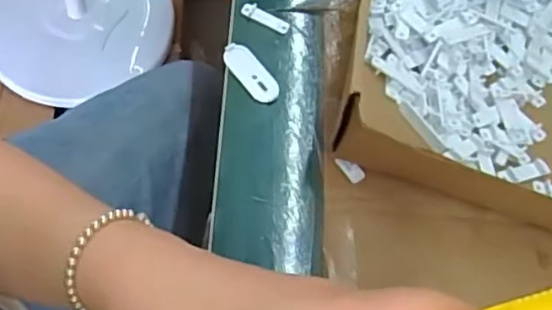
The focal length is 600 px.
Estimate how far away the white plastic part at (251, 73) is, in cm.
42.4
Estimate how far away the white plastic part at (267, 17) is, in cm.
44.6
